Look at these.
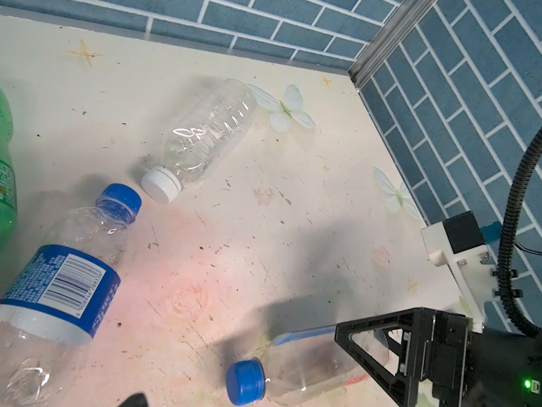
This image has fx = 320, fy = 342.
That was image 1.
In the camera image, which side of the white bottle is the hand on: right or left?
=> right
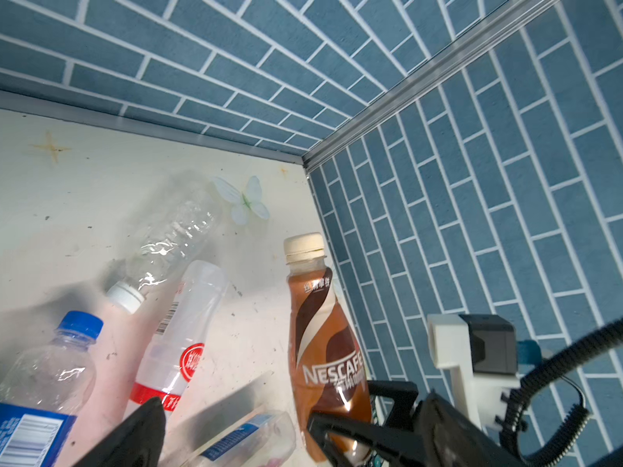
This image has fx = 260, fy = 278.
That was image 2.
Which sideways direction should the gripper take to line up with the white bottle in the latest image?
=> left
